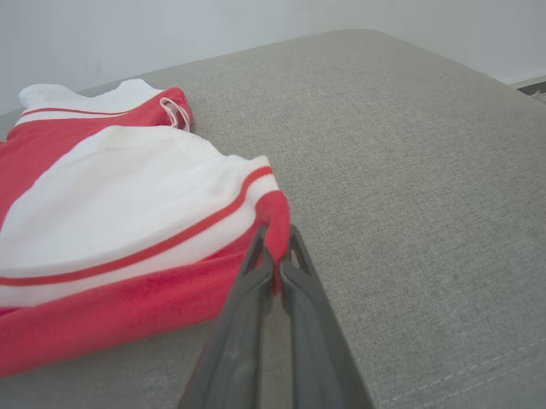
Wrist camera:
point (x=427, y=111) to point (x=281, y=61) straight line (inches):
7.4
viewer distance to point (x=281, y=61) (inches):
13.4
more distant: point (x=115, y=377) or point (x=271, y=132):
point (x=271, y=132)
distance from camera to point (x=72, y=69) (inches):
21.8
